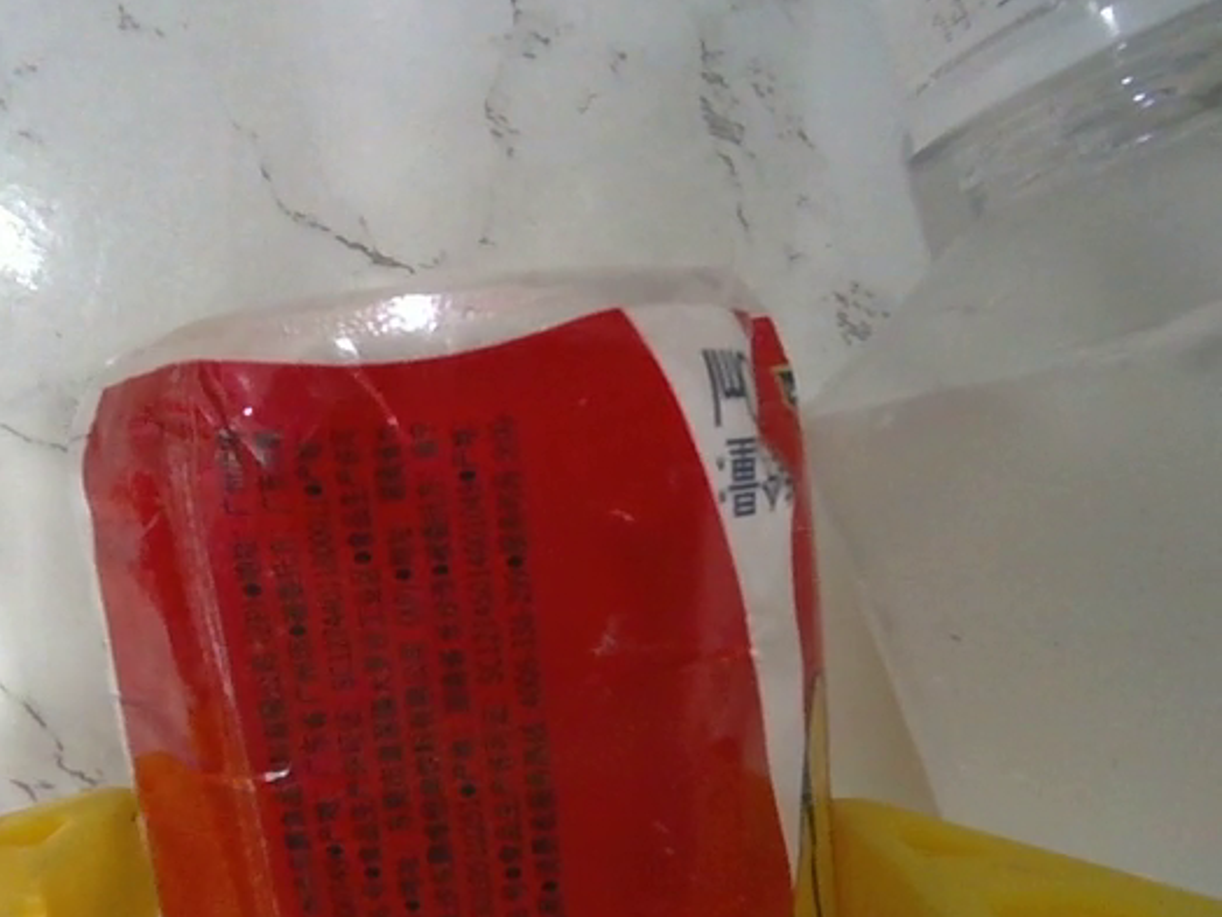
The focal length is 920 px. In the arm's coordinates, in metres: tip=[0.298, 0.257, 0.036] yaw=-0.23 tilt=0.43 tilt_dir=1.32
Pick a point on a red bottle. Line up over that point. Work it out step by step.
Red bottle: pixel (453, 715)
Going straight down, the gripper lands at: (481, 842)
Error right in the image ≈ -0.002 m
Error up in the image ≈ 0.020 m
Image right, in the arm's axes = (cos(yaw), sin(yaw)) = (cos(-0.23), sin(-0.23)) = (0.974, -0.228)
Image up, in the arm's axes = (-sin(yaw), cos(yaw)) = (0.228, 0.974)
Move = error right · image right + error up · image up = -0.002 · (0.974, -0.228) + 0.020 · (0.228, 0.974) = (0.003, 0.020) m
New position = tip + move = (0.298, 0.257) + (0.003, 0.020) = (0.301, 0.277) m
Distance to move = √(0.003² + 0.020²) = 0.02022 m
Lined up already (within 0.02 m)? 0.02022 ≥ 0.02, so no
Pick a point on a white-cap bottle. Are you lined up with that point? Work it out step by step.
White-cap bottle: pixel (1059, 435)
Going straight down, the gripper lands at: (481, 842)
Error right in the image ≈ 0.073 m
Error up in the image ≈ 0.043 m
Image right, in the arm's axes = (cos(yaw), sin(yaw)) = (cos(-0.23), sin(-0.23)) = (0.974, -0.228)
Image up, in the arm's axes = (-sin(yaw), cos(yaw)) = (0.228, 0.974)
Move = error right · image right + error up · image up = 0.073 · (0.974, -0.228) + 0.043 · (0.228, 0.974) = (0.081, 0.025) m
New position = tip + move = (0.298, 0.257) + (0.081, 0.025) = (0.379, 0.282) m
Distance to move = √(0.081² + 0.025²) = 0.085 m
Lined up (within 0.02 m)? 0.085 ≥ 0.02, so no
